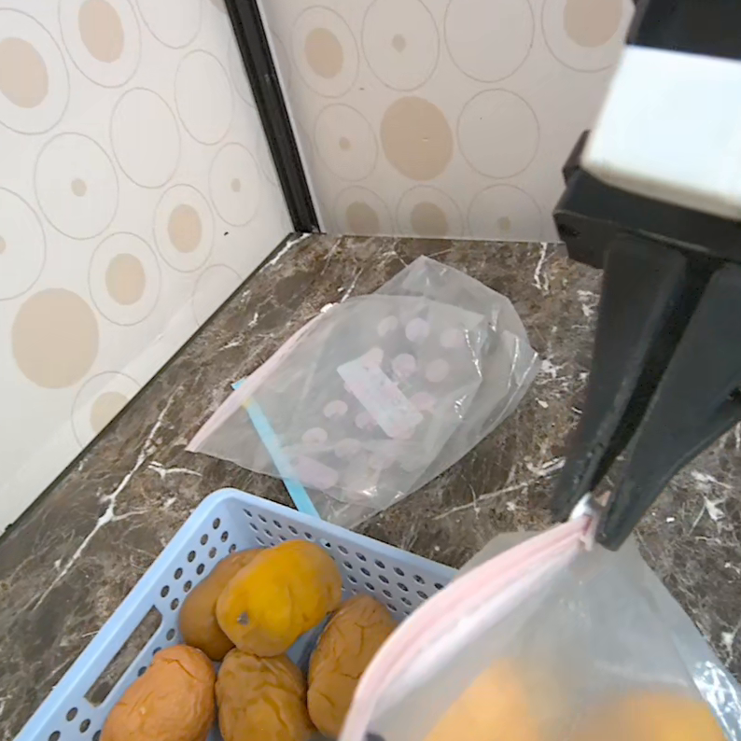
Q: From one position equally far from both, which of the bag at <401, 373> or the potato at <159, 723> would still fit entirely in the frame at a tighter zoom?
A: the potato
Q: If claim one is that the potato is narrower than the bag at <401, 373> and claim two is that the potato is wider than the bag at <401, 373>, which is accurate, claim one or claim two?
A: claim one
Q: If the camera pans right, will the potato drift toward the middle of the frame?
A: no
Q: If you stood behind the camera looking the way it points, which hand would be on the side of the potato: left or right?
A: left
